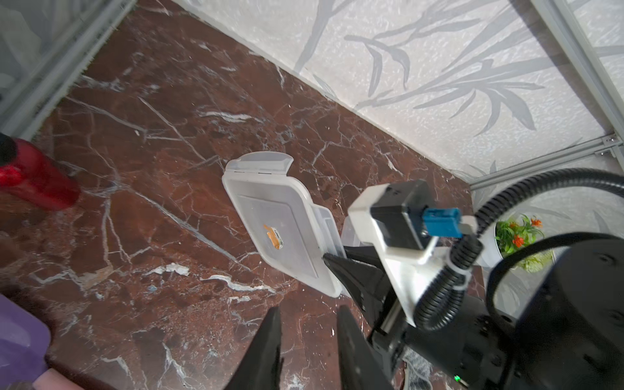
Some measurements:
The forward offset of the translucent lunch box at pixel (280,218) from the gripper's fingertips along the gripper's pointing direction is 156 millimeters.
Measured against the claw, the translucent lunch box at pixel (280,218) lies left.
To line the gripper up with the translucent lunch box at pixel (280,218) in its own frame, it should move 35 millimeters left and 53 millimeters down.
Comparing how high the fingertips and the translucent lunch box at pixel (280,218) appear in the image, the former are lower.
